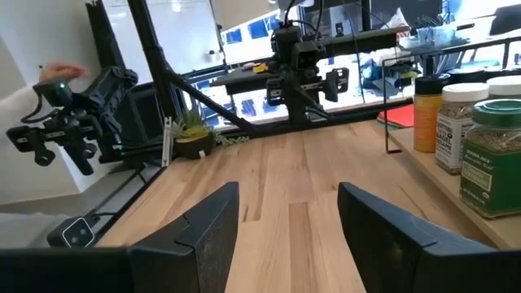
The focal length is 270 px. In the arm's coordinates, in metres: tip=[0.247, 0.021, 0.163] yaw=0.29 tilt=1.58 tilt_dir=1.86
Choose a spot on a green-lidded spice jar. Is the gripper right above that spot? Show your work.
Green-lidded spice jar: at (491, 182)
Going straight down, the gripper lands: below the image
Error right in the image ≈ 0.190 m
Error up in the image ≈ 0.125 m
Image right, in the arm's axes = (cos(yaw), sin(yaw)) = (cos(0.29), sin(0.29)) = (0.958, 0.286)
Image up, in the arm's axes = (-sin(yaw), cos(yaw)) = (-0.286, 0.958)
Move = error right * image right + error up * image up = 0.190 * (0.958, 0.286) + 0.125 * (-0.286, 0.958) = (0.146, 0.174) m
Target = tip + move = (0.247, 0.021) + (0.146, 0.174) = (0.393, 0.195) m
Distance to move = sqrt(0.146^2 + 0.174^2) = 0.227 m
Lined up (within 0.02 m)? 0.227 >= 0.02, so no
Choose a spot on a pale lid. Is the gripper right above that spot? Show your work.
Pale lid: at (470, 92)
Going straight down, the gripper lands: below the image
Error right in the image ≈ 0.226 m
Error up in the image ≈ 0.211 m
Image right, in the arm's axes = (cos(yaw), sin(yaw)) = (cos(0.29), sin(0.29)) = (0.958, 0.286)
Image up, in the arm's axes = (-sin(yaw), cos(yaw)) = (-0.286, 0.958)
Move = error right * image right + error up * image up = 0.226 * (0.958, 0.286) + 0.211 * (-0.286, 0.958) = (0.156, 0.267) m
Target = tip + move = (0.247, 0.021) + (0.156, 0.267) = (0.403, 0.288) m
Distance to move = sqrt(0.156^2 + 0.267^2) = 0.309 m
Lined up (within 0.02 m)? 0.309 >= 0.02, so no
